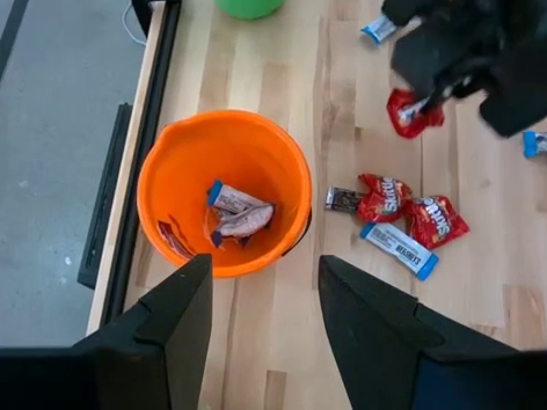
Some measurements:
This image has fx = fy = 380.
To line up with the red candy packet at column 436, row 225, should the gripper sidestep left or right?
Right.
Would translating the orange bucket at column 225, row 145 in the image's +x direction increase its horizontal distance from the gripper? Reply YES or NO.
NO.
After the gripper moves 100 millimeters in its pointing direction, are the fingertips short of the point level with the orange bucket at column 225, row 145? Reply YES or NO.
YES.
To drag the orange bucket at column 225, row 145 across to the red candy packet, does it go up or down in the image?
Down.
